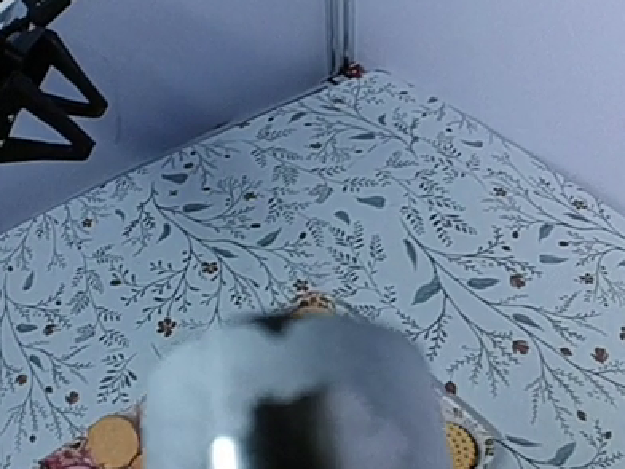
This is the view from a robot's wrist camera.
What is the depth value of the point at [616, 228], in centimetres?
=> I'd say 52.3 centimetres.
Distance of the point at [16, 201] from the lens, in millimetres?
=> Maybe 616 millimetres.
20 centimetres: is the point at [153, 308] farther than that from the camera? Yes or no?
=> yes
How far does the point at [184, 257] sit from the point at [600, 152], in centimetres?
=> roughly 45.8 centimetres
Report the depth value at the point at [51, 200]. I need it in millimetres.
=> Roughly 652 millimetres.
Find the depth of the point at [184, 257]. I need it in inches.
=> Close to 20.5 inches.
